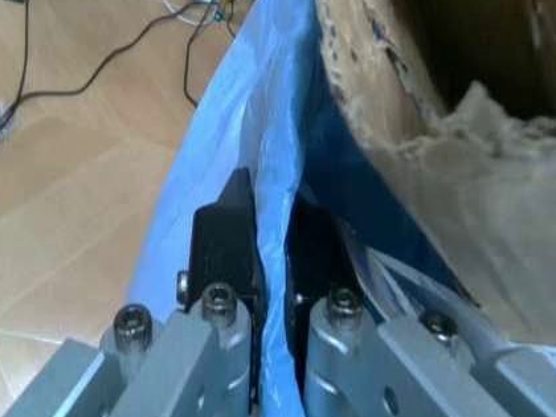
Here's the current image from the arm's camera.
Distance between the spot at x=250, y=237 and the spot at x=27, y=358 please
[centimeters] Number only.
81.4

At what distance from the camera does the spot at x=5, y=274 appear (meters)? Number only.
0.787

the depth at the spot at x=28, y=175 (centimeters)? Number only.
87.8

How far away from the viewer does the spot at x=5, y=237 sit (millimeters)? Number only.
813

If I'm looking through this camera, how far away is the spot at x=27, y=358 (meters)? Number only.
0.748

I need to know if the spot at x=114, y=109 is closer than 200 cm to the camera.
Yes

